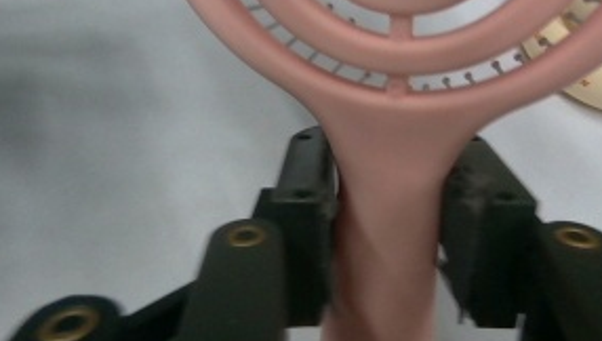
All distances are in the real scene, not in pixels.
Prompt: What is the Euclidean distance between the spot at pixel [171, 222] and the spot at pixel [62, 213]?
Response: 4.1 centimetres

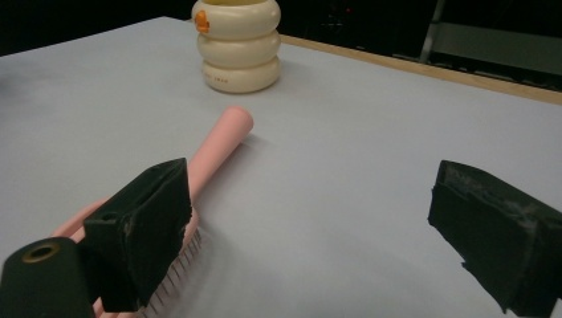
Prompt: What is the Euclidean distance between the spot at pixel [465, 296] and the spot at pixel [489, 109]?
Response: 24.9 centimetres

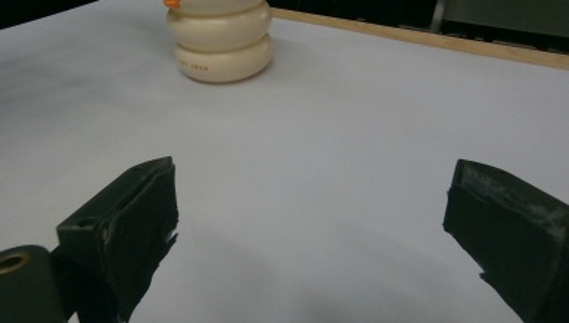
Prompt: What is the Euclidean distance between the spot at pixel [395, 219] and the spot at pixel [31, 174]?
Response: 25.2 centimetres

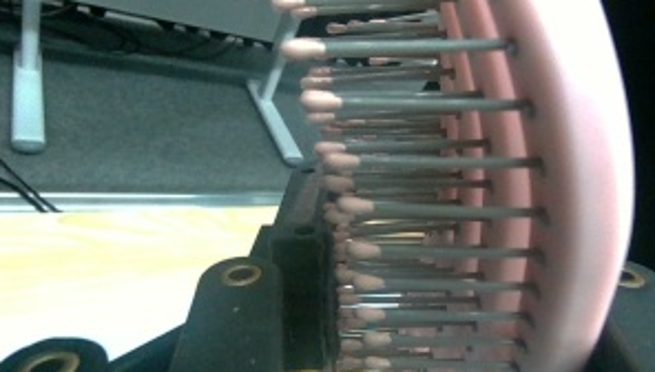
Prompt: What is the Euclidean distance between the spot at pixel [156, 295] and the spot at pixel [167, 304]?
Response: 1.4 centimetres

